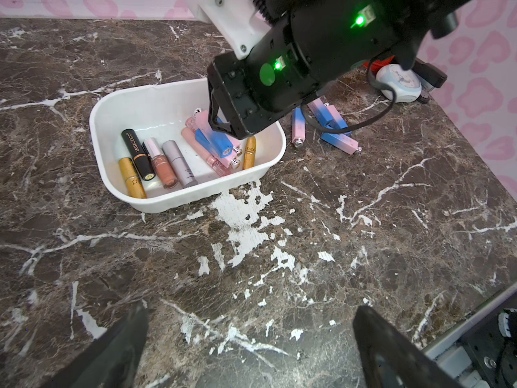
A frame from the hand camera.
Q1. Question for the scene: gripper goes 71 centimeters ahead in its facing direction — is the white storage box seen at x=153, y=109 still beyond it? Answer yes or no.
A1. no

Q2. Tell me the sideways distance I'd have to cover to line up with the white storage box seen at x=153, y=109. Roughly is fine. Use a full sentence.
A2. The horizontal offset in the image from the tool tip to the white storage box seen at x=153, y=109 is 15 centimeters left.

